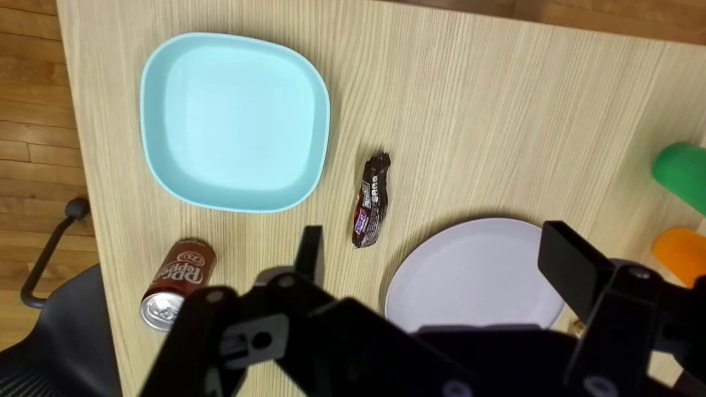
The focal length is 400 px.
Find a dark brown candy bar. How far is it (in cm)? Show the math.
Location: (371, 205)
Opposite edges: (357, 197), (388, 203)
Apparent span = √((388 - 357)² + (203 - 197)²) = 32 px
Actual span ≈ 3.6 cm
Distance from the camera = focal length × actual span / apparent span = 400 × 3.6 / 32 = 45.0 cm
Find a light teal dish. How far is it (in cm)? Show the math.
Location: (236, 106)
Opposite edges: (141, 114), (328, 132)
Apparent span = √((328 - 141)² + (132 - 114)²) = 188 px
Actual span ≈ 18.7 cm
Distance from the camera = focal length × actual span / apparent span = 400 × 18.7 / 188 = 39.8 cm
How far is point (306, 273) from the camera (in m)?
0.122
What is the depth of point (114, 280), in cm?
51.1
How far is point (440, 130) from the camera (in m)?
0.468
